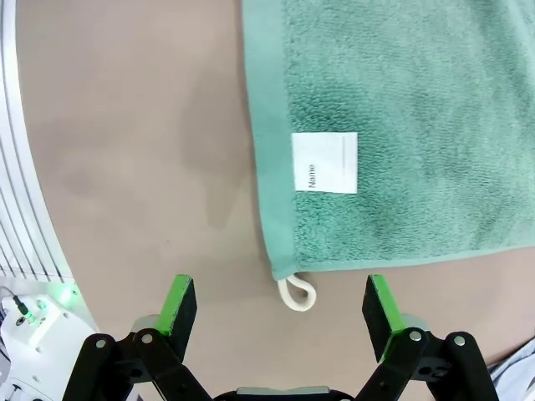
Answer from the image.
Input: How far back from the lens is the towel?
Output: Roughly 14.2 cm
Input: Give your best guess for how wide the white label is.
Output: Roughly 3.3 cm
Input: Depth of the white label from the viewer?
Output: Roughly 15.0 cm
